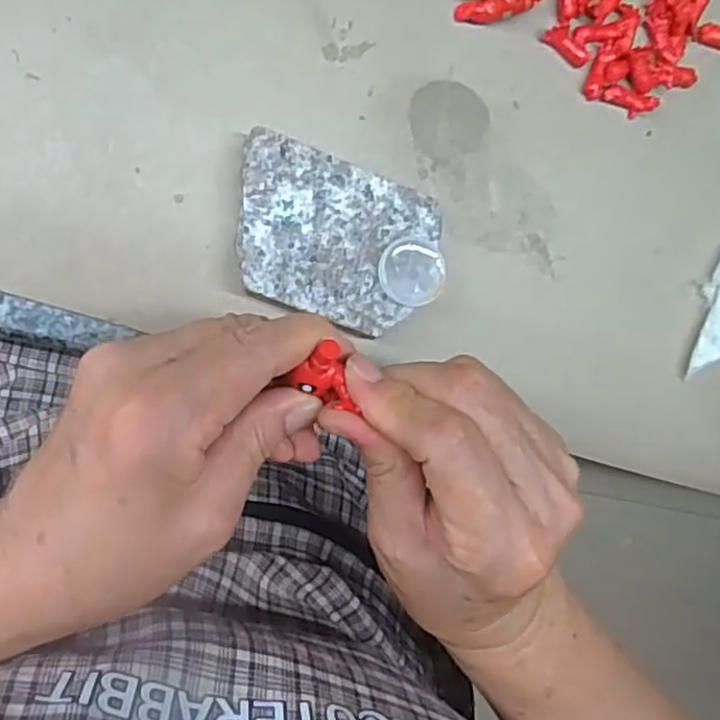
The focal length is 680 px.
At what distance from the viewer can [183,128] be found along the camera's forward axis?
27.0cm

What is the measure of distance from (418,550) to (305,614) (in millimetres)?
109

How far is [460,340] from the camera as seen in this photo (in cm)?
31.3

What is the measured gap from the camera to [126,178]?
0.862 ft

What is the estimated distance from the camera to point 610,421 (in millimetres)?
345

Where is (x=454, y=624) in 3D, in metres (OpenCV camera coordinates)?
(0.032, 0.095, 0.244)

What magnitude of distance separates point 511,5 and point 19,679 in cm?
30.5

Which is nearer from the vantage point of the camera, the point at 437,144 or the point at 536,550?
the point at 536,550

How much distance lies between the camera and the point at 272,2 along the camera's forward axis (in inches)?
10.95

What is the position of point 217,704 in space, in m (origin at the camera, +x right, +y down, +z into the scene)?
(-0.046, 0.111, 0.209)

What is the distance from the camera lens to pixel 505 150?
309 mm

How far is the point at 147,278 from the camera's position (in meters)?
0.27

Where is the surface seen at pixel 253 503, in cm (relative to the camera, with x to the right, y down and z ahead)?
(-5.8, 7.6, 35.3)

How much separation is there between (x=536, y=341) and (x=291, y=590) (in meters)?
0.16

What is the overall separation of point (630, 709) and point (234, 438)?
0.682ft

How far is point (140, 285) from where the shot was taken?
0.883 feet

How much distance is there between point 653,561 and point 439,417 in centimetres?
122.3

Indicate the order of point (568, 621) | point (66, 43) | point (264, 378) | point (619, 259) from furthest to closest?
point (619, 259) → point (568, 621) → point (66, 43) → point (264, 378)

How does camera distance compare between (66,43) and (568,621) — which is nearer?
(66,43)

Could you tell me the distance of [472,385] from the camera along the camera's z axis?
0.694ft

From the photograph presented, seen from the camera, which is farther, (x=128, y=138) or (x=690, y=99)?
(x=690, y=99)

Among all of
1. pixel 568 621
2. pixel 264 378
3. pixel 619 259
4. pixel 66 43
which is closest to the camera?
pixel 264 378

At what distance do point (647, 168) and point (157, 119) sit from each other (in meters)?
0.22
